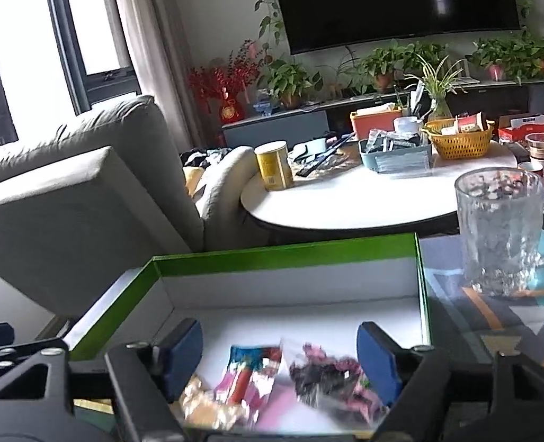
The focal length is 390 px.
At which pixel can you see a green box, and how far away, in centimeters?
[276, 254], 37.6 centimeters

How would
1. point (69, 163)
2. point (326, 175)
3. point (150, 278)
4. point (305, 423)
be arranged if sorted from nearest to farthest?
point (305, 423) → point (150, 278) → point (69, 163) → point (326, 175)

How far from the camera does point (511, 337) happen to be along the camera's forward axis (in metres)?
0.27

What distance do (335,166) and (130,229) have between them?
637 mm

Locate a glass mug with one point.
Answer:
(506, 229)

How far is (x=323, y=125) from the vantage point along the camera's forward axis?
2410 mm

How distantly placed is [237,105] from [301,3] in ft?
2.66

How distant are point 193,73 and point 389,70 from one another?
1.29 metres

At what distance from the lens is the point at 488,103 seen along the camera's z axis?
216.8 cm

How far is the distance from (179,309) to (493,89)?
2453mm

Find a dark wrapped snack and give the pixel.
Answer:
[331, 376]

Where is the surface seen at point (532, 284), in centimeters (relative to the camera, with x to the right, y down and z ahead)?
(25.2, 6.0, 31.7)

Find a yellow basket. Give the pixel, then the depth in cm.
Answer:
(459, 141), 92.6 cm

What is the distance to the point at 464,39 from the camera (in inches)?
86.33

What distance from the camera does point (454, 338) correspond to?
0.29m

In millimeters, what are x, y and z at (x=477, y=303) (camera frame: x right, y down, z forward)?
(189, 74, 322)

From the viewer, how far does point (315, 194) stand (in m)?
0.95

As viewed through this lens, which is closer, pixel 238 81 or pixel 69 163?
pixel 69 163

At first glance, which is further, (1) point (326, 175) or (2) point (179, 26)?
(2) point (179, 26)

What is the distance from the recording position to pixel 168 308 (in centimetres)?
43.0

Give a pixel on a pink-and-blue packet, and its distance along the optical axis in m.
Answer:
(247,376), 0.296 m

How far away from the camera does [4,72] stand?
137.2 centimetres
